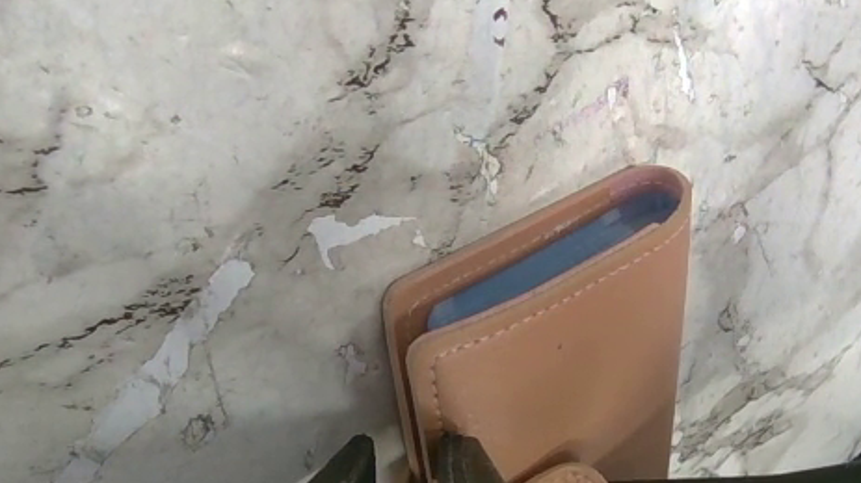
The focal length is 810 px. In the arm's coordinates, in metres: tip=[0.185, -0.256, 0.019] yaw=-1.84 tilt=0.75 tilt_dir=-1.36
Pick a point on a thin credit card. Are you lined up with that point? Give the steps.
Thin credit card: at (649, 207)
Spot straight below the gripper: (398, 445)
Error right in the picture ≈ 0.065 m
Error up in the picture ≈ 0.031 m
Picture right, in the arm's axes = (cos(yaw), sin(yaw)) = (cos(-1.84), sin(-1.84)) = (-0.266, -0.964)
Picture up, in the arm's axes = (-sin(yaw), cos(yaw)) = (0.964, -0.266)
Move = error right × picture right + error up × picture up = 0.065 × (-0.266, -0.964) + 0.031 × (0.964, -0.266) = (0.013, -0.071) m
Target = tip + move = (0.185, -0.256) + (0.013, -0.071) = (0.198, -0.327) m
Distance to move = √(0.013² + (-0.071)²) = 0.072 m
Lined up (within 0.02 m)? 0.072 ≥ 0.02, so no
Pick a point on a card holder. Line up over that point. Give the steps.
Card holder: at (545, 378)
Spot straight below the gripper: (398, 445)
Error right in the picture ≈ 0.026 m
Error up in the picture ≈ 0.009 m
Picture right, in the arm's axes = (cos(yaw), sin(yaw)) = (cos(-1.84), sin(-1.84)) = (-0.266, -0.964)
Picture up, in the arm's axes = (-sin(yaw), cos(yaw)) = (0.964, -0.266)
Move = error right × picture right + error up × picture up = 0.026 × (-0.266, -0.964) + 0.009 × (0.964, -0.266) = (0.002, -0.027) m
Target = tip + move = (0.185, -0.256) + (0.002, -0.027) = (0.187, -0.283) m
Distance to move = √(0.002² + (-0.027)²) = 0.027 m
Lined up to begin with (within 0.02 m)? 0.027 ≥ 0.02, so no
